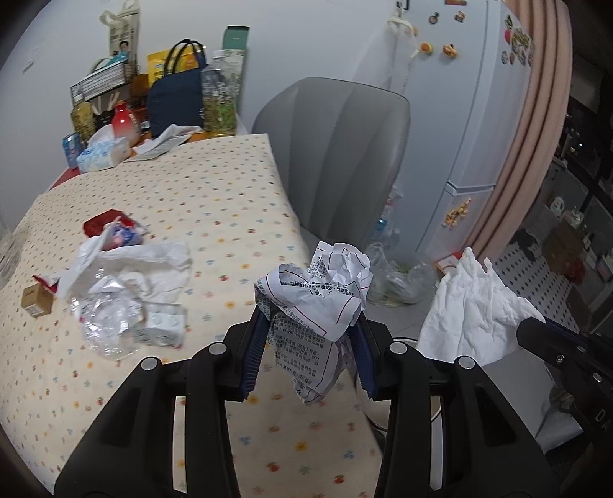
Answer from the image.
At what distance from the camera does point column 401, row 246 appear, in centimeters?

116.9 cm

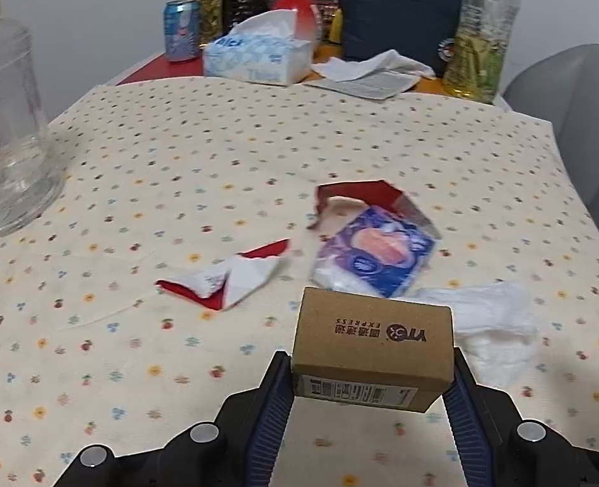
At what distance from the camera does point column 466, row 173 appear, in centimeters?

35.7 cm

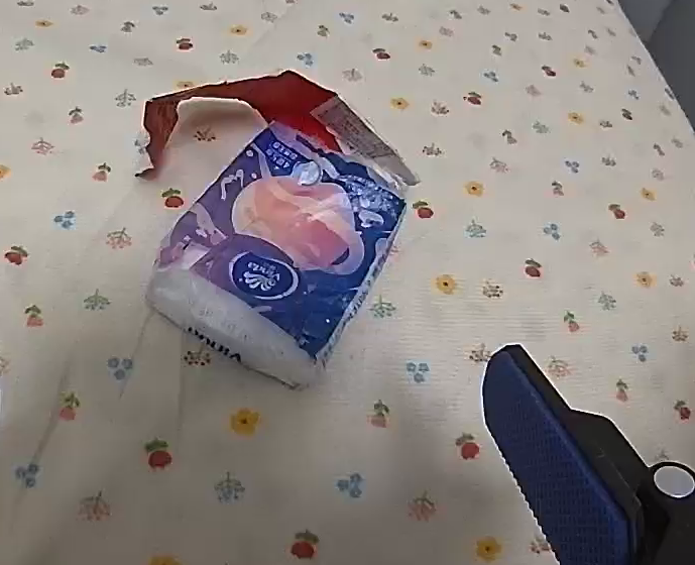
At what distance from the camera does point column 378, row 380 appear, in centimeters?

18.6 cm

